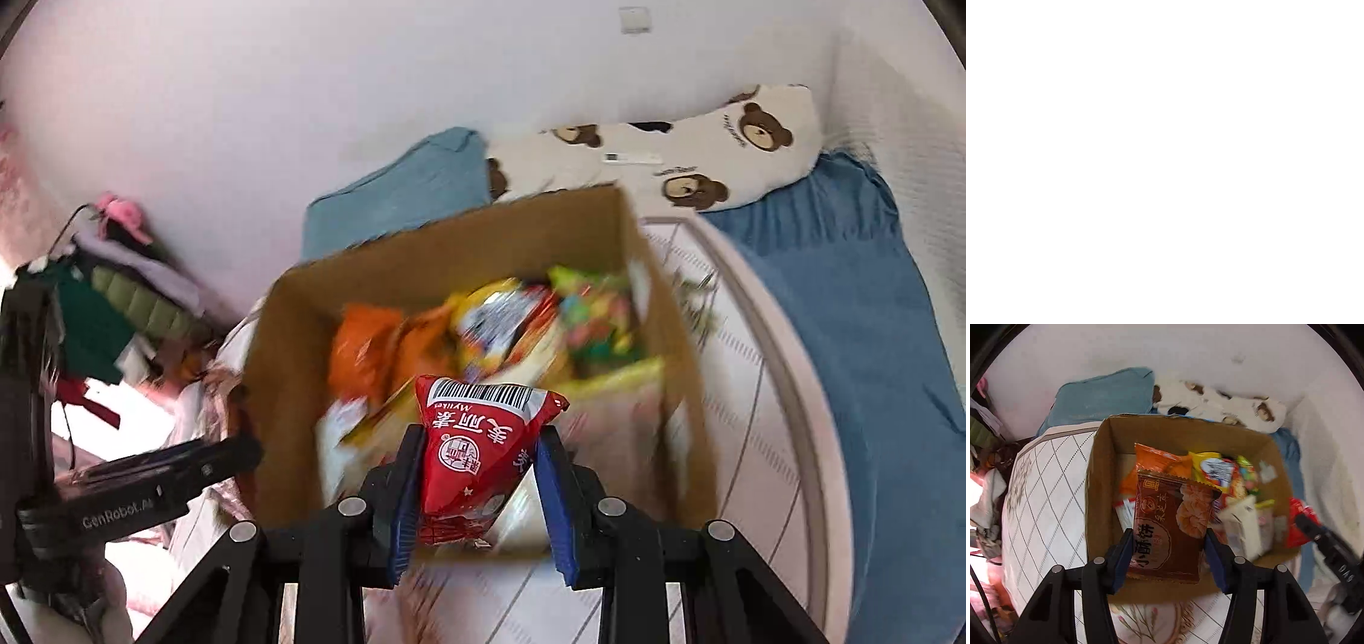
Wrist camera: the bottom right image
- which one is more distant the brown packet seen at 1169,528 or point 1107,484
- point 1107,484
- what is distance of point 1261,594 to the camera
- about 21.1 cm
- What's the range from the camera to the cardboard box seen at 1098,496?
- about 18.7 cm
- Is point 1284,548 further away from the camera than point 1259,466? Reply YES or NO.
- NO
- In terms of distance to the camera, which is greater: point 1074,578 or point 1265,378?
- point 1265,378
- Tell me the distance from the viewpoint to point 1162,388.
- about 80.5 cm
